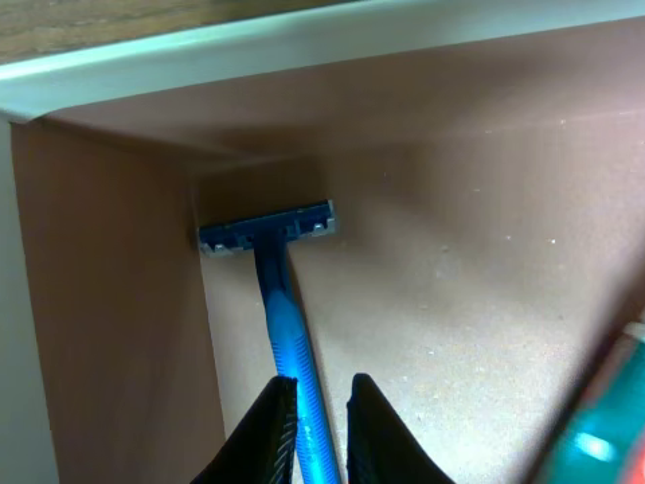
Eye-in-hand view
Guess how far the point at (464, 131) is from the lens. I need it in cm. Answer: I'd estimate 13.3 cm.
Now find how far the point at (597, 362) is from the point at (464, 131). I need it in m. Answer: 0.084 m or so.
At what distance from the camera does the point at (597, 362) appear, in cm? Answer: I'd estimate 13.8 cm.
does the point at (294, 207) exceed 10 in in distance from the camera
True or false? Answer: False.
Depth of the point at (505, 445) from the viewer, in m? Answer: Close to 0.141 m.
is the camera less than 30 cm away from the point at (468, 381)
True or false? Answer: True.
